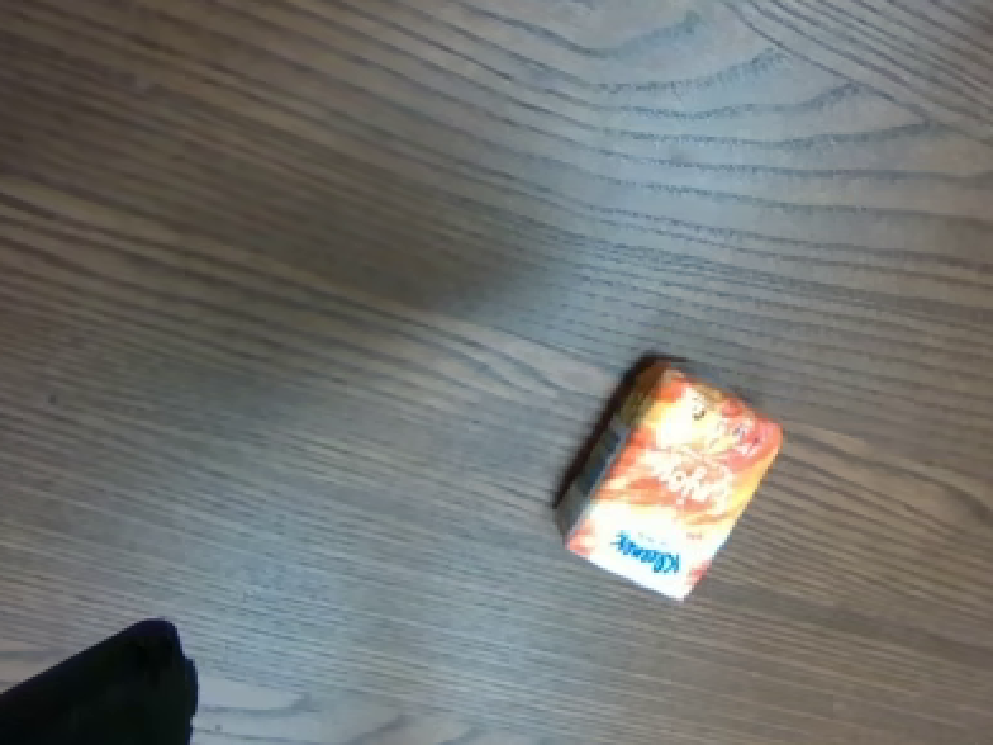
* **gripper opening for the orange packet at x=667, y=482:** 5.7 centimeters
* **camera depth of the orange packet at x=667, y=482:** 28.6 centimeters
